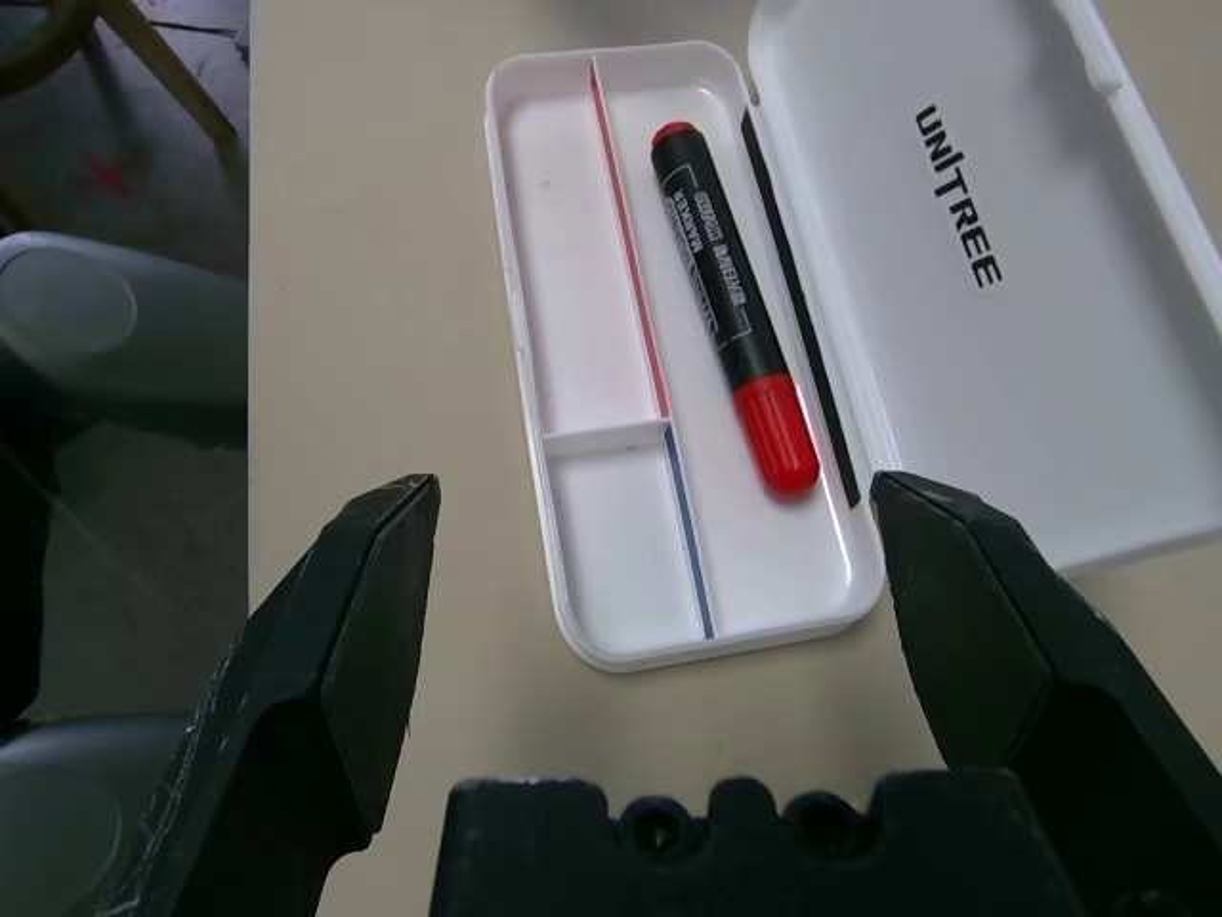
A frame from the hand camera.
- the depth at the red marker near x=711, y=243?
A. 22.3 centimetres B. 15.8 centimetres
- A.
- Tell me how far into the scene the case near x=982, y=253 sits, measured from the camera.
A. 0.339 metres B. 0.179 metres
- B.
